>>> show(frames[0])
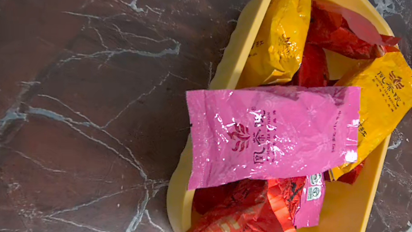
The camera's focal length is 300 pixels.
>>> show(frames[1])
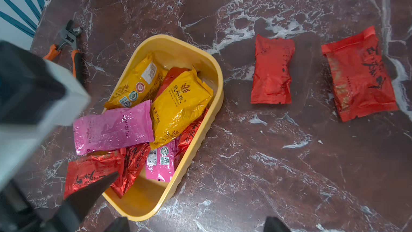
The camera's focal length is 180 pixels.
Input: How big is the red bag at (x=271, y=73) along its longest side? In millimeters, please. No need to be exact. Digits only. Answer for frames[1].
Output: 92
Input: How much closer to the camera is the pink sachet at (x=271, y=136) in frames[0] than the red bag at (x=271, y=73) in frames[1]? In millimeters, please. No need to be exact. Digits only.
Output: 72
